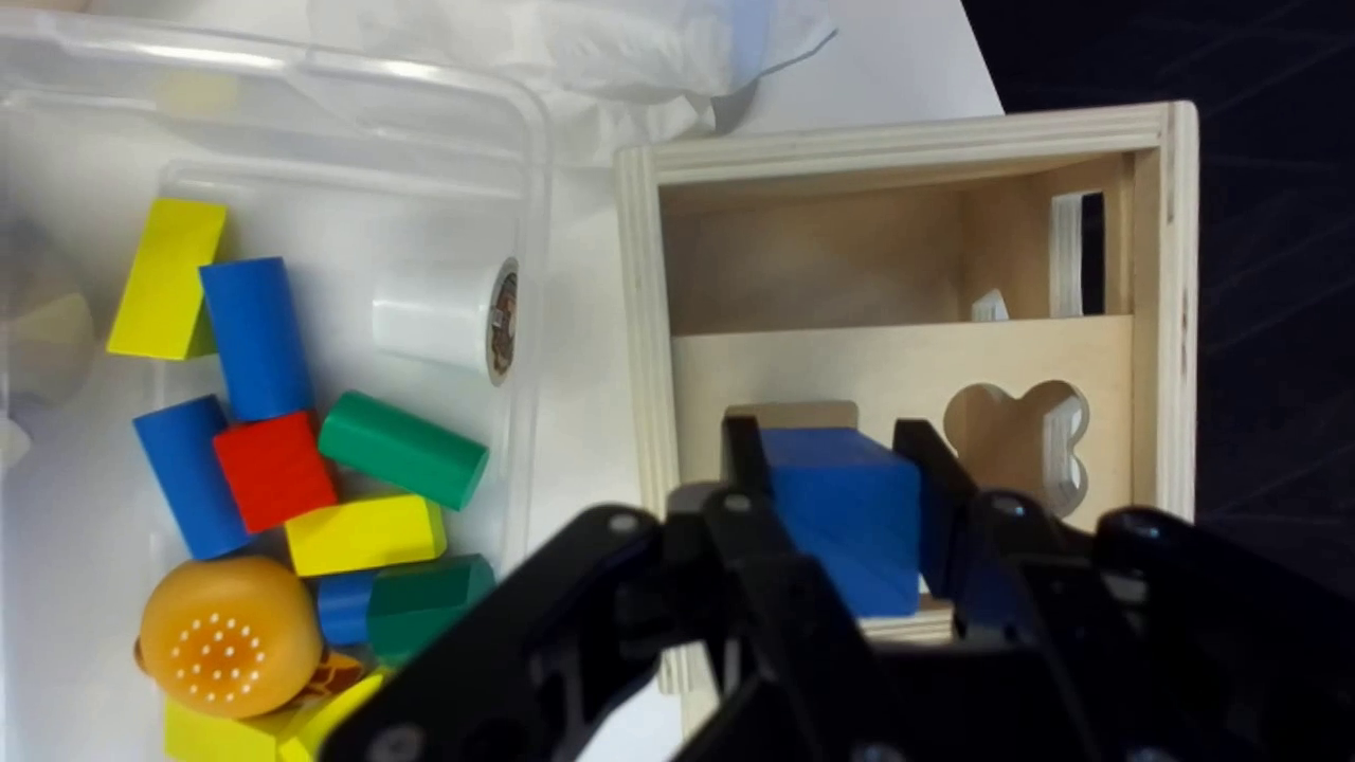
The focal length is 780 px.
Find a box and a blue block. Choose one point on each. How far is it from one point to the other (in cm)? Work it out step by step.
Box: at (853, 260), depth ~ 32.5 cm
Blue block: at (247, 289), depth ~ 29.4 cm
Difference across the image ~ 23.7 cm
Depth difference = 32.5 - 29.4 = 3.1 cm
Straight-line distance = sqrt(difference across the image**2 + depth difference**2) = sqrt(23.7**2 + 3.1**2) = 23.9 cm
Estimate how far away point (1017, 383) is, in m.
0.210
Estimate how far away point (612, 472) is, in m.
0.339
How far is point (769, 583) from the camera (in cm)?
9.8
